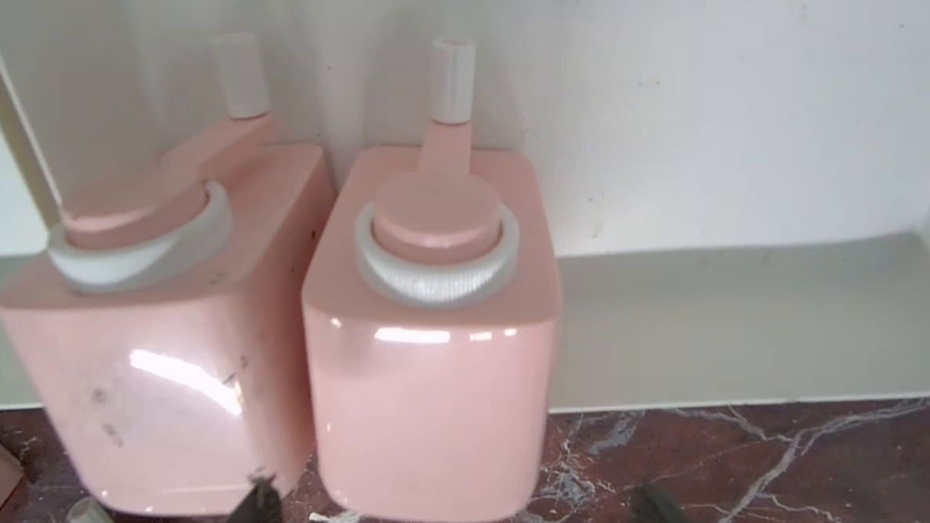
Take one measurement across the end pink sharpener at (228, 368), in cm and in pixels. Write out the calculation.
Actual size ≈ 7.7 cm
Opposite edges: (129, 173), (290, 489)
Apparent size = √((290 - 129)² + (489 - 173)²) = 355 px
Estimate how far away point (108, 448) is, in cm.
11.9
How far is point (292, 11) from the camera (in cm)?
15.1
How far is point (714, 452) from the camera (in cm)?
24.0
